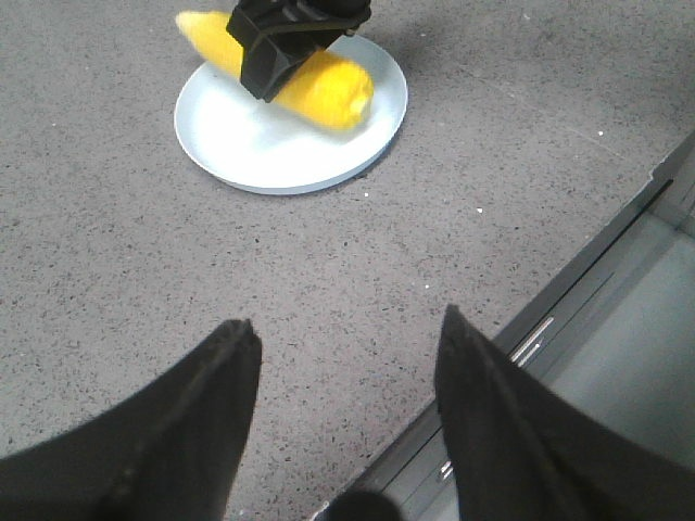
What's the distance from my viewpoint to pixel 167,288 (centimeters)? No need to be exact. 35 centimeters
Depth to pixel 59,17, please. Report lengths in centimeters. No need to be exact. 55 centimeters
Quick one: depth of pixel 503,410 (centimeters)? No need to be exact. 9 centimeters
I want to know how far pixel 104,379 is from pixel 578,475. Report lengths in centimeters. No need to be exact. 31 centimeters
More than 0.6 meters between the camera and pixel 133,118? nope
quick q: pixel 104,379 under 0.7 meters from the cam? yep
